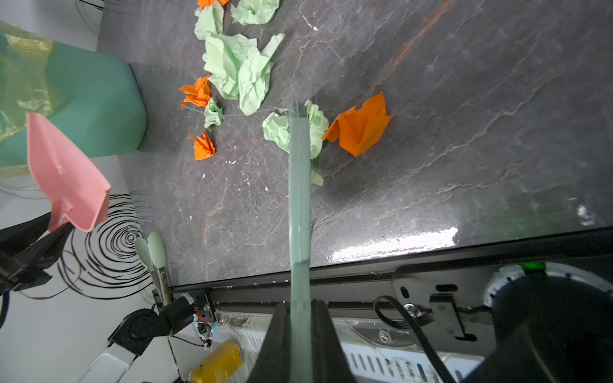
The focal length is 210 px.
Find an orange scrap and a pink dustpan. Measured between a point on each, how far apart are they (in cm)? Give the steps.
Orange scrap: at (358, 125), depth ≈ 19.6 cm
Pink dustpan: at (71, 181), depth ≈ 35.3 cm
Difference in the image plane ≈ 43.2 cm
Depth difference = 35.3 - 19.6 = 15.7 cm
Distance = √(difference in the image plane² + depth difference²) = √(43.2² + 15.7²) = 46.0 cm
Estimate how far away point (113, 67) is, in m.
0.480
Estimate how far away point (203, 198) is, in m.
0.417
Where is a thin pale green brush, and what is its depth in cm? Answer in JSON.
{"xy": [301, 366], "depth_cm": 6.9}
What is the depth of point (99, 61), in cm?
46.3
